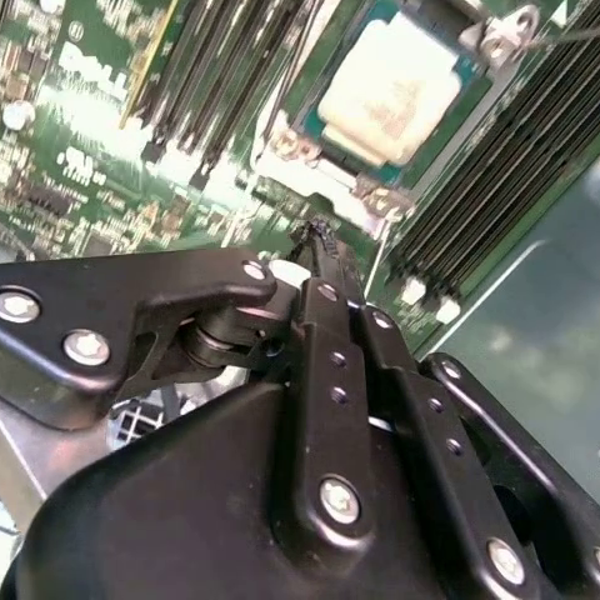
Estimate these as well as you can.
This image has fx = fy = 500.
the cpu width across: 43 millimetres
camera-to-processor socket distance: 208 millimetres
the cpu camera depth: 183 millimetres
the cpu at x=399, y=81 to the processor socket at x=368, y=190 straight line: 44 millimetres
